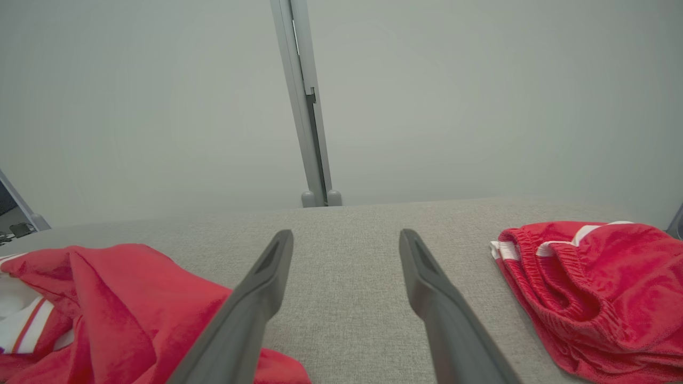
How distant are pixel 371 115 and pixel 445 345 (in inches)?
24.49

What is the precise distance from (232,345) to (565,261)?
0.24 metres

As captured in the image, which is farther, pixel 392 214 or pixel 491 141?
pixel 491 141

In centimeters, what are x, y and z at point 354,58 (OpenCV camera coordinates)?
(3.1, -33.8, 56.3)

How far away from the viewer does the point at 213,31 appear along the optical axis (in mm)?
556

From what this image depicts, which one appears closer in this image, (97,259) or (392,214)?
(97,259)

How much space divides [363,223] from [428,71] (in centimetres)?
41.6

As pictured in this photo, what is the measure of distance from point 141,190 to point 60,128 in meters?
0.26

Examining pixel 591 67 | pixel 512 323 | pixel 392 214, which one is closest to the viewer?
pixel 512 323

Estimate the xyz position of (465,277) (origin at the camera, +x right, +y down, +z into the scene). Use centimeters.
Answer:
(11.9, 6.0, 24.8)

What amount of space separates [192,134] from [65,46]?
343mm

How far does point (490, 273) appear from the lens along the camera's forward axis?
0.25 metres

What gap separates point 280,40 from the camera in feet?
1.84

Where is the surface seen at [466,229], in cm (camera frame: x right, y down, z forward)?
(15.5, 1.8, 31.9)

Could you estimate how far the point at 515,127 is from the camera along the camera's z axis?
0.60 metres

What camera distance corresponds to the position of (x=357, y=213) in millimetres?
386

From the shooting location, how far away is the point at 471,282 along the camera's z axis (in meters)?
0.24

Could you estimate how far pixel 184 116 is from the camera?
26.09 inches

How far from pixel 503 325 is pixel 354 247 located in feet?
0.52

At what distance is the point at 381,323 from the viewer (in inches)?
8.40

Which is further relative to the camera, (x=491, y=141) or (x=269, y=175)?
(x=269, y=175)

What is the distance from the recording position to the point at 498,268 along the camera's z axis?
255 millimetres

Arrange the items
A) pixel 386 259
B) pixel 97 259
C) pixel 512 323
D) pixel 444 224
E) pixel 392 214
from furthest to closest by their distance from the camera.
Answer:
pixel 392 214, pixel 444 224, pixel 386 259, pixel 512 323, pixel 97 259
